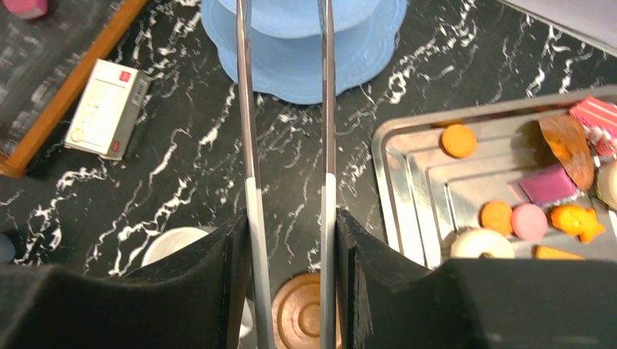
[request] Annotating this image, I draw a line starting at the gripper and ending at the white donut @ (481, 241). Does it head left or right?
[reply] right
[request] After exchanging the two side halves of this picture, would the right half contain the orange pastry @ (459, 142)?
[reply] no
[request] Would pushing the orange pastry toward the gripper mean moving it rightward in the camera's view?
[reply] no
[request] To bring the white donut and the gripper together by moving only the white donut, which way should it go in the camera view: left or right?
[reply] left
